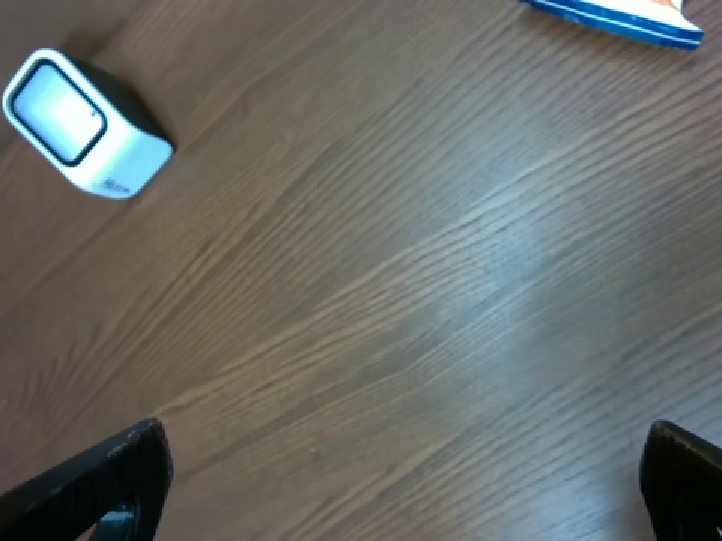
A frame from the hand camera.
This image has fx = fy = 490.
What's the depth to the point at (x=572, y=505)? Round it.
Answer: 39 centimeters
camera to the point at (x=364, y=469) distance pls
Round it.
Answer: 46 centimeters
How much more depth does the point at (x=259, y=466) have than the point at (x=474, y=27)? Round it.
Answer: 10 centimeters
Range to the point at (x=260, y=145)? Round it.
Answer: 49 centimeters
